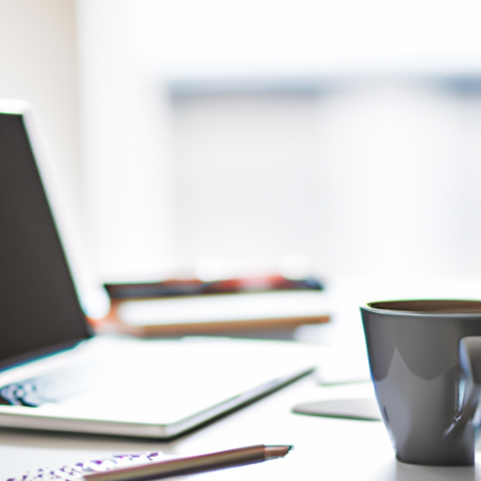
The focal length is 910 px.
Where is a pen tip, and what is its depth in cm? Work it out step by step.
Pixel: (277, 451)
Edge pixels: (266, 454), (293, 447)
Size in pixels = sqrt((293 - 266)^2 + (454 - 447)^2) = 28 px
Real size: about 1.6 cm
Depth = focal length * real size / size in pixels = 910 * 1.6 / 28 = 52.0 cm
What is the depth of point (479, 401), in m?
0.50
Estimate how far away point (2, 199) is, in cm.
71.3
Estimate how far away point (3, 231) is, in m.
0.70
